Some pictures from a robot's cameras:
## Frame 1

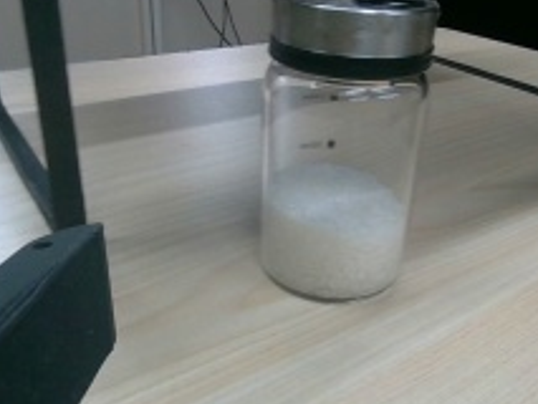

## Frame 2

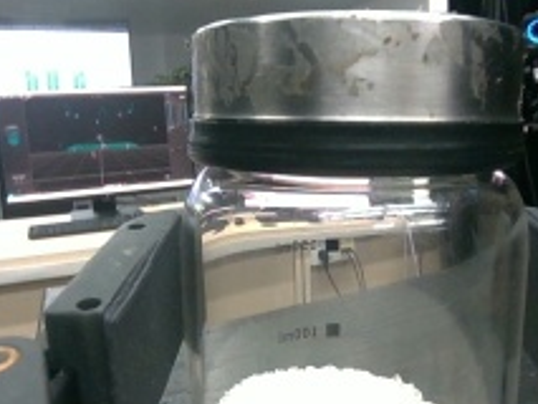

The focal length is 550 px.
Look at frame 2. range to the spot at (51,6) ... 446 centimetres
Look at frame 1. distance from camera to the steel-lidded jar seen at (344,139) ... 22 centimetres
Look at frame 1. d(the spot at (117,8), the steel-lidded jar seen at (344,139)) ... 131 centimetres
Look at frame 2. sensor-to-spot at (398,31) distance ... 7 centimetres
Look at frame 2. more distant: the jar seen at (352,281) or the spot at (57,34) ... the spot at (57,34)
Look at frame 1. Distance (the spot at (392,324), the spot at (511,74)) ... 52 centimetres
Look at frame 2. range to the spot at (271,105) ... 7 centimetres
